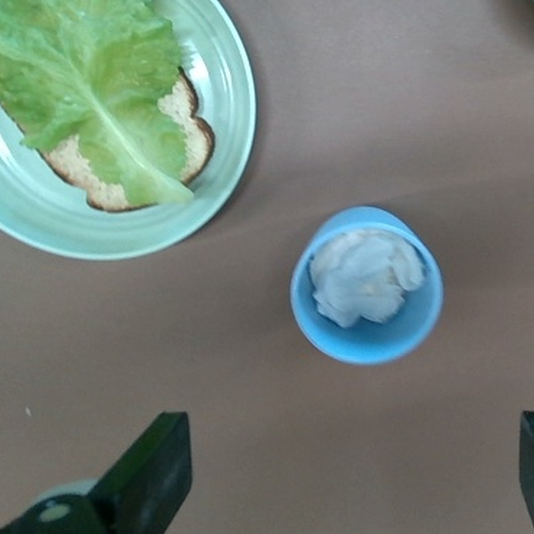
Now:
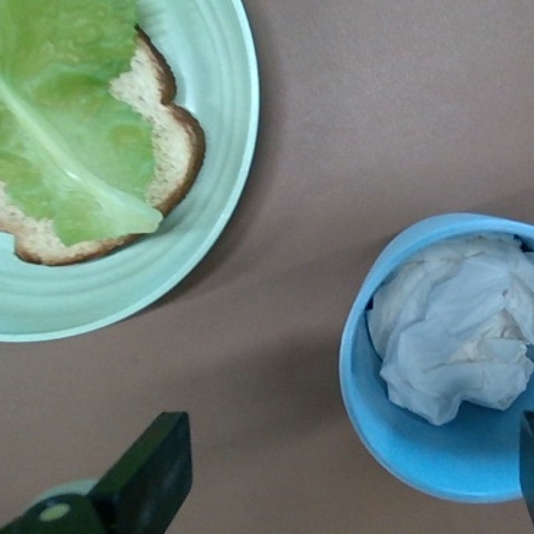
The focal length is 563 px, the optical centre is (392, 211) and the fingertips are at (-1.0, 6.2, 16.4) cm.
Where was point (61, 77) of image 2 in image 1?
[131, 99]
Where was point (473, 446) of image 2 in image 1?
[364, 339]
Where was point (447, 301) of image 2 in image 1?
[356, 259]
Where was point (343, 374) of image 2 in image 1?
[294, 292]
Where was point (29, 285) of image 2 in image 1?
[92, 223]
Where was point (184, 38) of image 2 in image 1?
[206, 72]
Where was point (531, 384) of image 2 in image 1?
[400, 310]
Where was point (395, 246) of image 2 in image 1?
[330, 226]
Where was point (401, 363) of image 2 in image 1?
[326, 292]
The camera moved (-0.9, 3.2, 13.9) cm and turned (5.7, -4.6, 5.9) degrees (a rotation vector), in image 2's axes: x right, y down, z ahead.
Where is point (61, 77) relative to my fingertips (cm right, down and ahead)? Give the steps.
In image 1: (131, 99)
Lens distortion: small
Without the rotation = (131, 99) rotated by (-5.7, 4.6, -5.9) degrees = (180, 183)
Shift in x = 180 − 61 = 119 px
Pixels from centre = 180 − 392 = -212 px
Depth = (focal length × move right − pixels from centre × move ahead) / shift = (563 × (-0.9) − (-212) × 13.9) / 119 = (-506.7 − (-2946.8)) / 119 = 2440.1 / 119 = 20.5 cm
Right of the camera ≈ -12.2 cm
Down from the camera ≈ -5.0 cm
Offset = (right, down, depth) − fingertips = (-12.2, -5.0, 20.5) − (-1.0, 6.2, 16.4) = (-11.2, -11.2, 4.1) cm
Is that point where the fingertips would close? no
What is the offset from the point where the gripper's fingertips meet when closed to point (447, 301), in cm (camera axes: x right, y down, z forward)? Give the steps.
In image 1: (356, 259)
Lens distortion: small
Without the rotation = (356, 259) rotated by (-5.7, 4.6, -5.9) degrees = (409, 317)
Shift in x = 409 − 447 = -38 px
Pixels from centre = 409 − 392 = 17 px
Depth = (focal length × move right − pixels from centre × move ahead) / shift = (563 × (-0.9) − 17 × 13.9) / (-38) = (-506.7 − 236.3) / (-38) = -743 / (-38) = 19.6 cm
Right of the camera = (x − centre x) × depth / focal length = (447 − 392) × 19.6 / 563 = 1.9 cm
Down from the camera = (y − centre y) × depth / focal length = (301 − 211) × 19.6 / 563 = 3.1 cm
Offset = (right, down, depth) − fingertips = (1.9, 3.1, 19.6) − (-1.0, 6.2, 16.4) = (2.9, -3.1, 3.2) cm
Is that point where the fingertips would close? no
